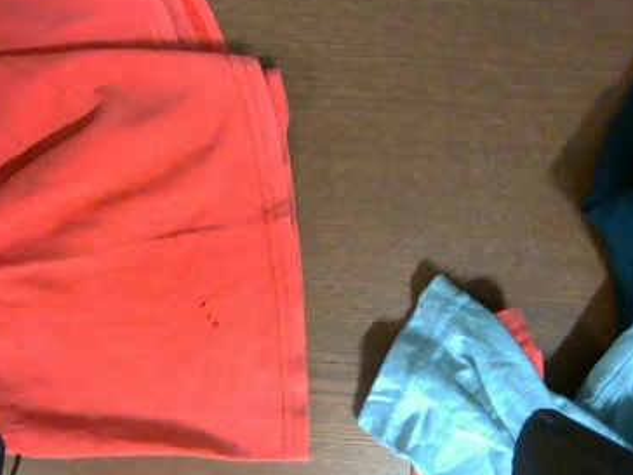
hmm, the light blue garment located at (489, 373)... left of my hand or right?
right

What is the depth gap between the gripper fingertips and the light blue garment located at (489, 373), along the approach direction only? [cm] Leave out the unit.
17.1

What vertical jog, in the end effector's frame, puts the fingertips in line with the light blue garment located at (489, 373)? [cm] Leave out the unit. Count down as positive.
12.3

